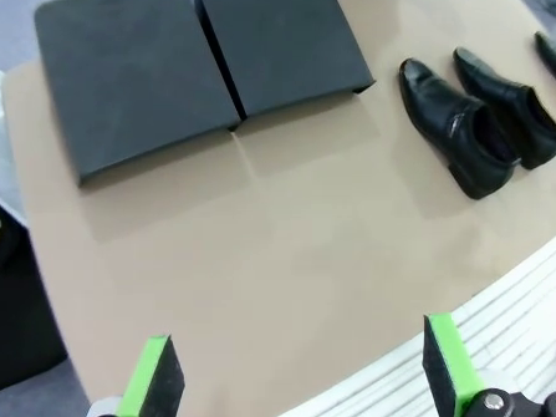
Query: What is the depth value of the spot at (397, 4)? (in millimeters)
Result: 833 millimeters
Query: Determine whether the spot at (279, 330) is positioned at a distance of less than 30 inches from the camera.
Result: Yes
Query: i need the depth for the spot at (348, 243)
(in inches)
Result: 23.6 inches
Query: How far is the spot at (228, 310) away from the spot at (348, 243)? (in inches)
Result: 7.3 inches
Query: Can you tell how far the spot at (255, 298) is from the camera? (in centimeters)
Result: 54.4 centimeters
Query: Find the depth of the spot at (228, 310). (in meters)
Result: 0.530 meters
